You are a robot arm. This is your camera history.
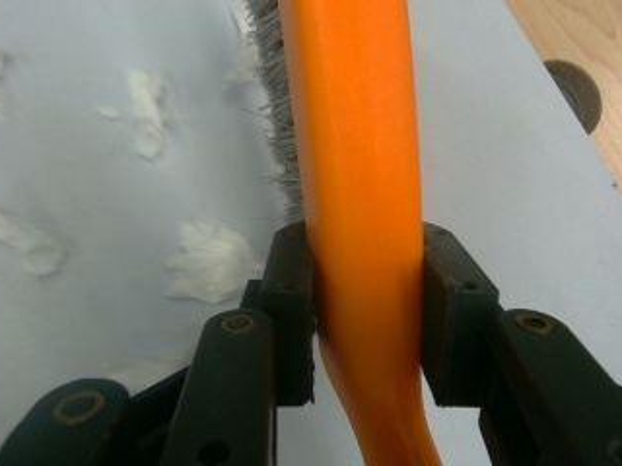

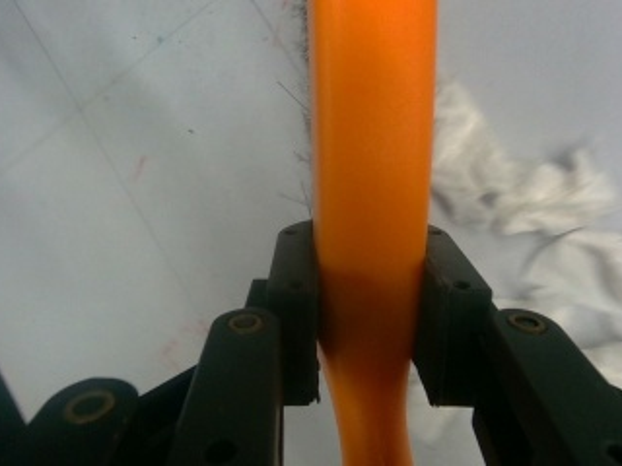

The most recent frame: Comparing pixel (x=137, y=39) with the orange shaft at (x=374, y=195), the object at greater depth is pixel (x=137, y=39).
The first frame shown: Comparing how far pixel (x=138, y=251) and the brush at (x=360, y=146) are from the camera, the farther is pixel (x=138, y=251).
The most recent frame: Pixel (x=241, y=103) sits 0.177 m from the camera.
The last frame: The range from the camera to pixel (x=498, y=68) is 0.153 m.
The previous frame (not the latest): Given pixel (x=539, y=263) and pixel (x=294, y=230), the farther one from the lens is pixel (x=539, y=263).
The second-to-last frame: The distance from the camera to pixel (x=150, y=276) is 0.182 m.
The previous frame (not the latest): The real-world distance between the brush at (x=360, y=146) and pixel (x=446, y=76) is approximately 0.154 m.
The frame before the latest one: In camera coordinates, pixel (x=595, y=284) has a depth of 0.202 m.
